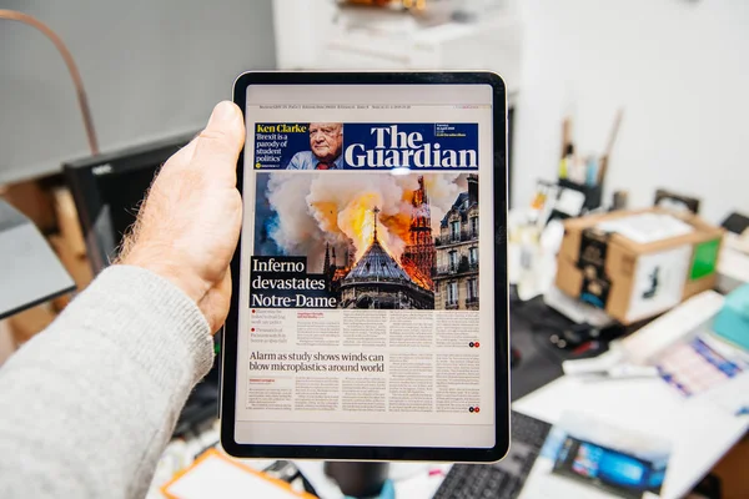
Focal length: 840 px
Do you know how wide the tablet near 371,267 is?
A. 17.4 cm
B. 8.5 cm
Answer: A.
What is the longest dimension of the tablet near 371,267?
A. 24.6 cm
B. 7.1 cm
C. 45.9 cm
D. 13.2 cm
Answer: A.
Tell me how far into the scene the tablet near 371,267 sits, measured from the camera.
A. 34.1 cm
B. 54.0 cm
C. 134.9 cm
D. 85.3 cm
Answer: B.
